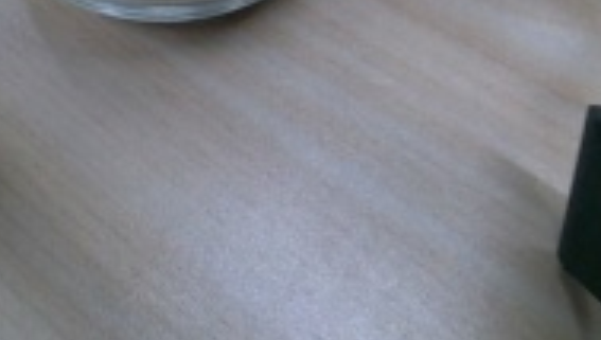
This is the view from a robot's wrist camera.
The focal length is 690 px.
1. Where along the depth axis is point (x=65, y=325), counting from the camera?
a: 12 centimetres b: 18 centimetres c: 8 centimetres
a: 12 centimetres
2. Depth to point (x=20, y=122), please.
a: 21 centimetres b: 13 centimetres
b: 13 centimetres
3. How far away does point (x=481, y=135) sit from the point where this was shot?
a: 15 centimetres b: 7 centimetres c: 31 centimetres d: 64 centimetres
a: 15 centimetres
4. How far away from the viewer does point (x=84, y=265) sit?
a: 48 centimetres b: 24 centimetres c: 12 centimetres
c: 12 centimetres
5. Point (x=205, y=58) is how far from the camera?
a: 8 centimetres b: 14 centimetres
b: 14 centimetres
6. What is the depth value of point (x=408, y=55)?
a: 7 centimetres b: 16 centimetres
b: 16 centimetres
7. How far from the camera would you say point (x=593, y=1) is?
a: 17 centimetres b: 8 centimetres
a: 17 centimetres
